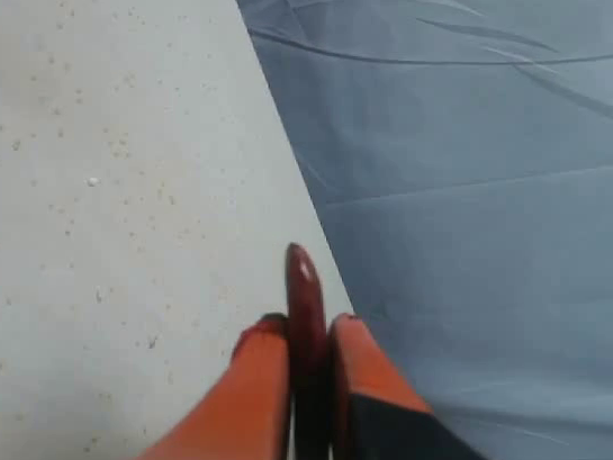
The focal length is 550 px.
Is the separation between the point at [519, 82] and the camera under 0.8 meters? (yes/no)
Yes
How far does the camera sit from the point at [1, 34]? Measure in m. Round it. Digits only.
0.15
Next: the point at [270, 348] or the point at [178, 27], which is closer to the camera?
point at [270, 348]
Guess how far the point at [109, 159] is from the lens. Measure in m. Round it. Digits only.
0.20
